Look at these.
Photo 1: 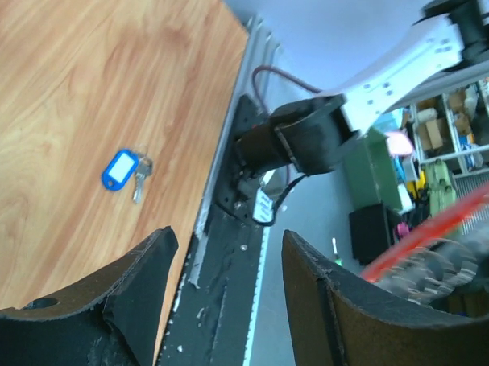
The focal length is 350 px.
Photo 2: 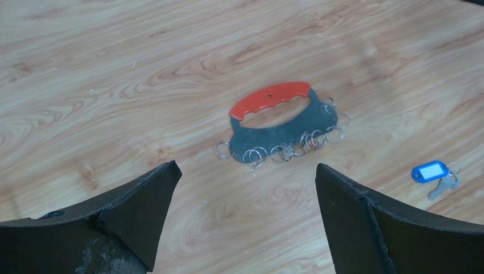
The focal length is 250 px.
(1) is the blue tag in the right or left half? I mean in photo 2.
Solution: Right.
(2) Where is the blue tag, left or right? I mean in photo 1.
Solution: Left.
